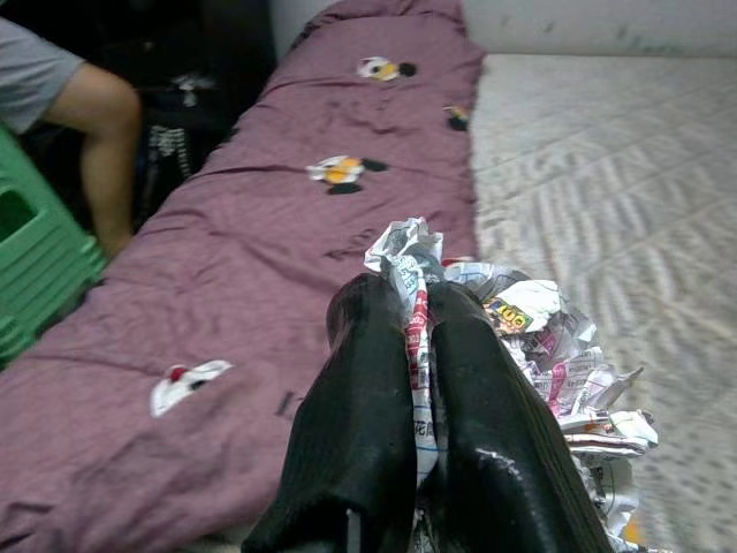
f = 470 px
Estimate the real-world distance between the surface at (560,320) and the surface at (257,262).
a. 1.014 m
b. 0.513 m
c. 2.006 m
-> b
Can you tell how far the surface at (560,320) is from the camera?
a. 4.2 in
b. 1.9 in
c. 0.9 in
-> a
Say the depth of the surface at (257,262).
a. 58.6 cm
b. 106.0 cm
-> a
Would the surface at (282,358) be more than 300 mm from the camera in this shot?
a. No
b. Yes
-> b
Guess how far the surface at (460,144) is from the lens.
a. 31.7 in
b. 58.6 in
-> a
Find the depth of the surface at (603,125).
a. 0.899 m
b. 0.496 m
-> a
